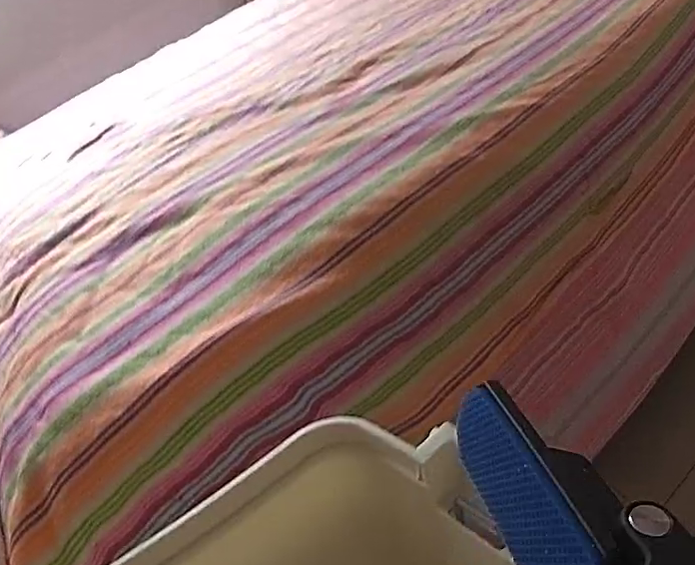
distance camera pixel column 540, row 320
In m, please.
about 0.46 meters
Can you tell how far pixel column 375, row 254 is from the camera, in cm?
about 39 centimeters
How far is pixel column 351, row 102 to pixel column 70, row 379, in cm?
about 37 centimeters
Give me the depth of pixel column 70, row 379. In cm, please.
about 36 centimeters
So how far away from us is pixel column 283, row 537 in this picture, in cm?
about 25 centimeters
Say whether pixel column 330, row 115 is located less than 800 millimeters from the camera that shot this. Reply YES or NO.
YES
